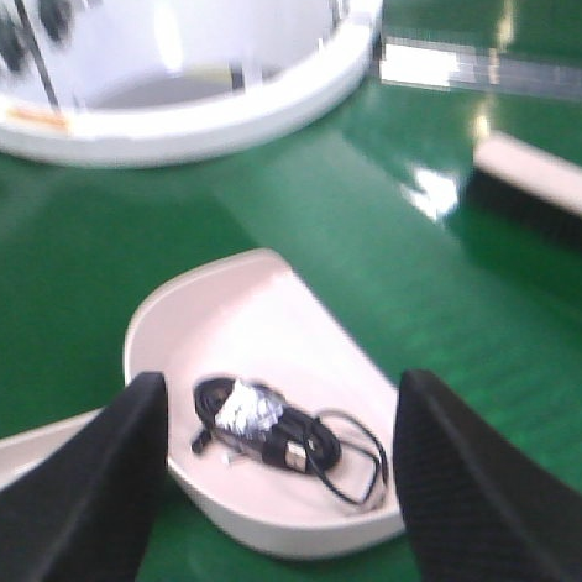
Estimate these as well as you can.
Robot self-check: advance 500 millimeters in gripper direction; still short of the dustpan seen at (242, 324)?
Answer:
No
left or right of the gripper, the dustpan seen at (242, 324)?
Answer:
left
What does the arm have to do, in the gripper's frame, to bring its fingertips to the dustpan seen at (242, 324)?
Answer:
28 millimeters to the left / 145 millimeters down / 311 millimeters forward
